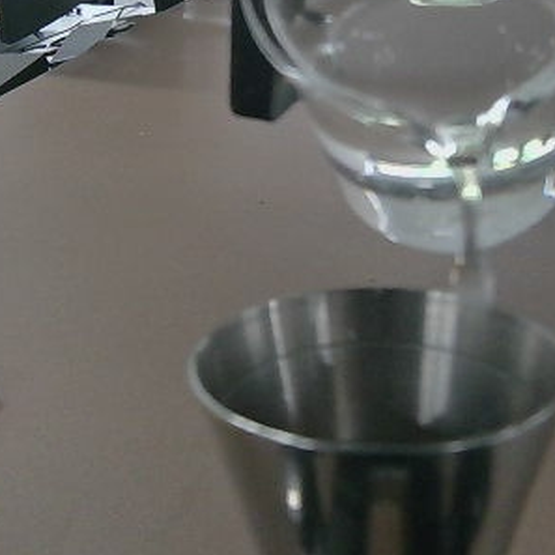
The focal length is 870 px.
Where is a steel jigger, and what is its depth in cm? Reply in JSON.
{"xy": [378, 389], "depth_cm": 13.3}
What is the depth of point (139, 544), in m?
0.344
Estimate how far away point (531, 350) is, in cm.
11.9
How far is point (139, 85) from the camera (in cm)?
84.3
